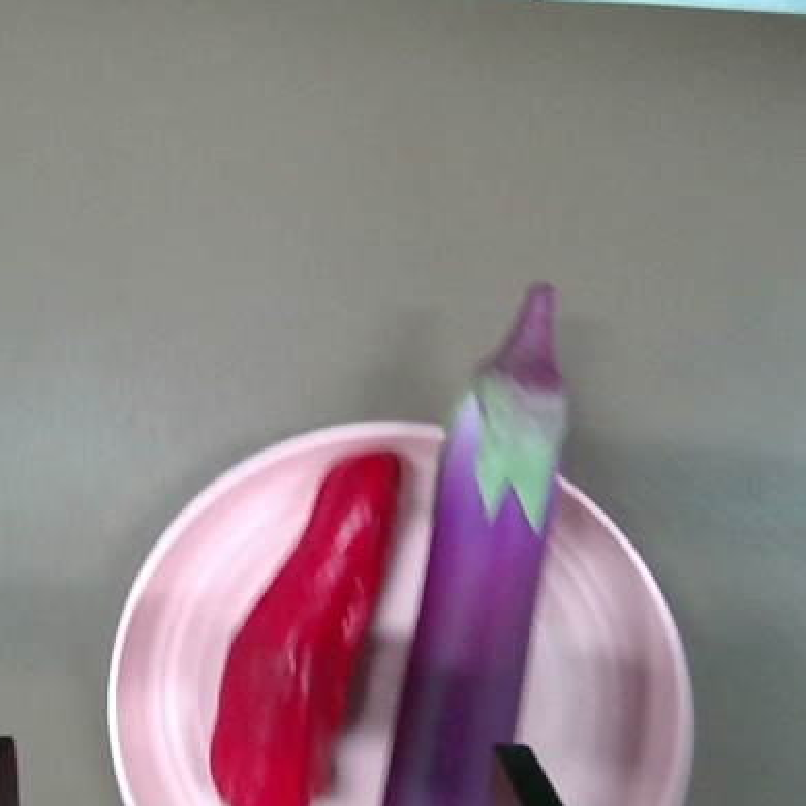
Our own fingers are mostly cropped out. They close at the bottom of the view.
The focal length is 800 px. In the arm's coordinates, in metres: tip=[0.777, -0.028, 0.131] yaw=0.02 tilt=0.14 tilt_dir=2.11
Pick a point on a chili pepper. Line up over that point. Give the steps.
Chili pepper: pixel (290, 662)
Spot straight below the gripper: (295, 686)
Gap right in the image: about -0.002 m
Gap up in the image: about 0.008 m
Image right, in the arm's axes = (cos(yaw), sin(yaw)) = (cos(0.02), sin(0.02)) = (1.000, 0.020)
Image up, in the arm's axes = (-sin(yaw), cos(yaw)) = (-0.020, 1.000)
Move = gap right * image right + gap up * image up = -0.002 * (1.000, 0.020) + 0.008 * (-0.020, 1.000) = (-0.002, 0.008) m
Target = tip + move = (0.777, -0.028) + (-0.002, 0.008) = (0.775, -0.020) m
Length of the move = sqrt((-0.002)^2 + 0.008^2) = 0.008 m
Lined up before the move (within 0.02 m)? 0.008 < 0.02, so yes
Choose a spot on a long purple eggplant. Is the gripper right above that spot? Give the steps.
Long purple eggplant: pixel (497, 488)
Spot straight below the gripper: (295, 686)
Gap right in the image: about 0.061 m
Gap up in the image: about 0.063 m
Image right, in the arm's axes = (cos(yaw), sin(yaw)) = (cos(0.02), sin(0.02)) = (1.000, 0.020)
Image up, in the arm's axes = (-sin(yaw), cos(yaw)) = (-0.020, 1.000)
Move = gap right * image right + gap up * image up = 0.061 * (1.000, 0.020) + 0.063 * (-0.020, 1.000) = (0.060, 0.064) m
Target = tip + move = (0.777, -0.028) + (0.060, 0.064) = (0.837, 0.036) m
Length of the move = sqrt(0.060^2 + 0.064^2) = 0.088 m
Lined up (within 0.02 m)? 0.088 >= 0.02, so no
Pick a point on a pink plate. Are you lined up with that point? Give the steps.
Pink plate: pixel (608, 705)
Spot straight below the gripper: (295, 686)
Gap right in the image: about 0.109 m
Gap up in the image: about -0.014 m
Image right, in the arm's axes = (cos(yaw), sin(yaw)) = (cos(0.02), sin(0.02)) = (1.000, 0.020)
Image up, in the arm's axes = (-sin(yaw), cos(yaw)) = (-0.020, 1.000)
Move = gap right * image right + gap up * image up = 0.109 * (1.000, 0.020) + (-0.014) * (-0.020, 1.000) = (0.109, -0.012) m
Target = tip + move = (0.777, -0.028) + (0.109, -0.012) = (0.886, -0.040) m
Length of the move = sqrt(0.109^2 + (-0.012)^2) = 0.110 m
Lined up (within 0.02 m)? 0.110 >= 0.02, so no
